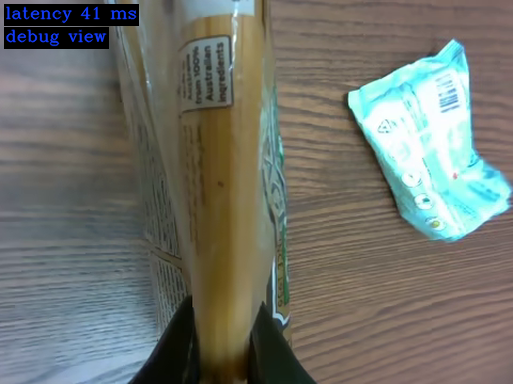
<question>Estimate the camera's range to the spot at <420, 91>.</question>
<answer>240 millimetres.</answer>
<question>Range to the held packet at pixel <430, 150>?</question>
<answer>248 millimetres.</answer>
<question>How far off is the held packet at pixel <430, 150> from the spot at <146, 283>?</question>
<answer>207 millimetres.</answer>
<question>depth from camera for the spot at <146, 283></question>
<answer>198 millimetres.</answer>
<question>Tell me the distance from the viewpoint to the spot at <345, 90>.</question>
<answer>232 millimetres.</answer>
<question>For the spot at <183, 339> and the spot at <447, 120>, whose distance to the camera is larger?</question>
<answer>The spot at <447, 120>.</answer>
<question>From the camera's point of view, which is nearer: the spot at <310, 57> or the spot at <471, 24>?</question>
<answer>The spot at <310, 57>.</answer>
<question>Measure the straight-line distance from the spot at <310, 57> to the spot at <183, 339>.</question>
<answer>193 millimetres.</answer>
